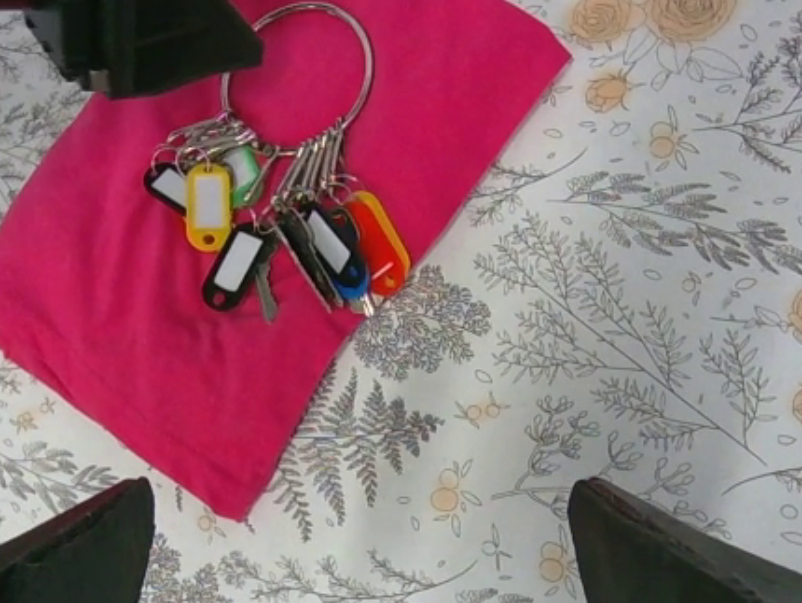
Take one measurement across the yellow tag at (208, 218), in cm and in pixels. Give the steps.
True size ≈ 4.4 cm
Opposite edges: (208, 165), (208, 251)
Apparent size = 251 - 165 = 86 px
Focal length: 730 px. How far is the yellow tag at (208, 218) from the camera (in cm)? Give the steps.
Depth = focal length * true size / apparent size = 730 * 4.4 / 86 = 37.3 cm
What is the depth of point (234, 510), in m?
0.364
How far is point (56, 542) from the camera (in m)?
0.107
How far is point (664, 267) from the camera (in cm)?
33.2
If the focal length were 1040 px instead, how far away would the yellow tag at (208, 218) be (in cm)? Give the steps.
Depth = focal length * true size / apparent size = 1040 * 4.4 / 86 = 53.2 cm
